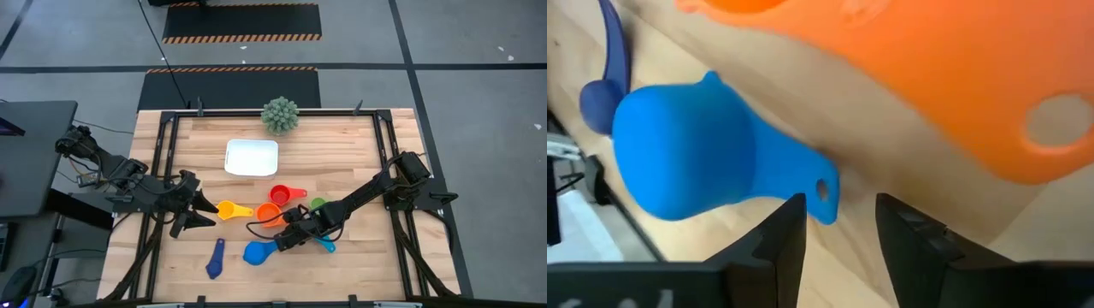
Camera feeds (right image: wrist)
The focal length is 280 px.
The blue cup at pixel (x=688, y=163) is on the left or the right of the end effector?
I'm going with left.
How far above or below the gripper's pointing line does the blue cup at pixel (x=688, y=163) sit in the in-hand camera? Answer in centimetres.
Go 1.0 cm up.
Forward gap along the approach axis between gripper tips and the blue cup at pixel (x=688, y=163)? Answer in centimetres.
The blue cup at pixel (x=688, y=163) is 1.8 cm ahead.
